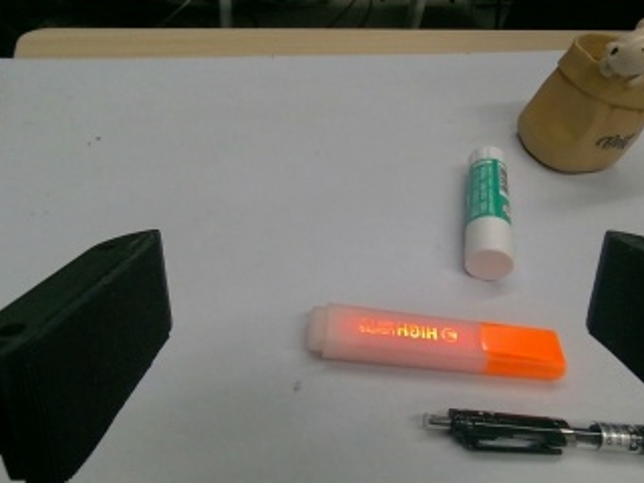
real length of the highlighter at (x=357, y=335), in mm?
Roughly 120 mm.

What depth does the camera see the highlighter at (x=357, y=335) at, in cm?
The depth is 19.4 cm.

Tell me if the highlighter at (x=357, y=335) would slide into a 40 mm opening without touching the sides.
yes

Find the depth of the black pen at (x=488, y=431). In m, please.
I'd say 0.181 m.

